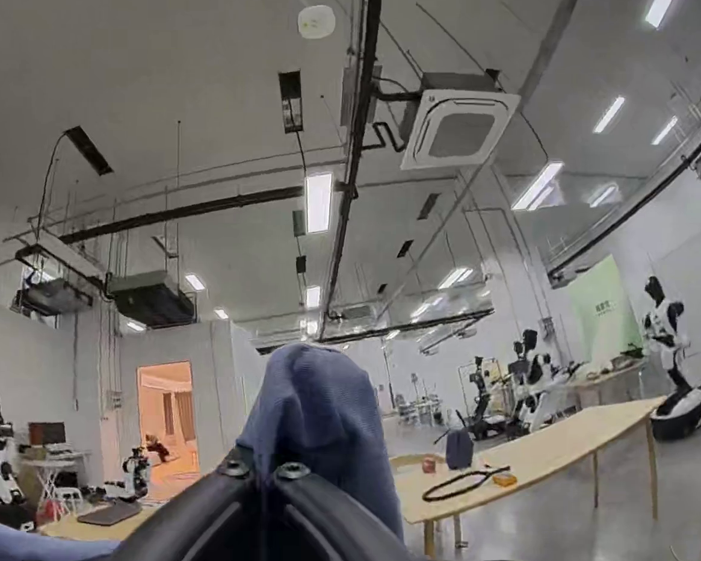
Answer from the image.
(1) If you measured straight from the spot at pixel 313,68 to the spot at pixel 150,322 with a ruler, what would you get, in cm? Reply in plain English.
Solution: The real-world distance between the spot at pixel 313,68 and the spot at pixel 150,322 is approximately 512.5 centimetres.
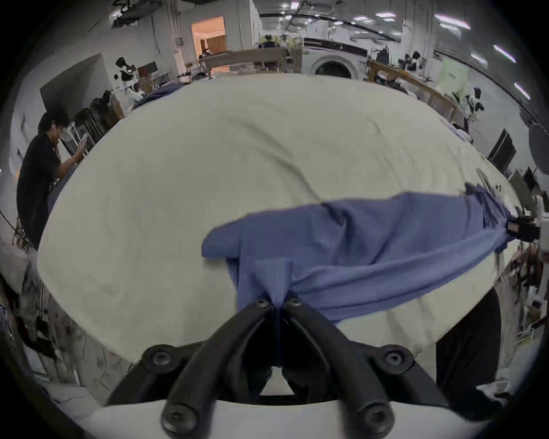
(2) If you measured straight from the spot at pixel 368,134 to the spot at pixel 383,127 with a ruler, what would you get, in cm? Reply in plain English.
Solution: The real-world distance between the spot at pixel 368,134 and the spot at pixel 383,127 is approximately 8.7 centimetres.
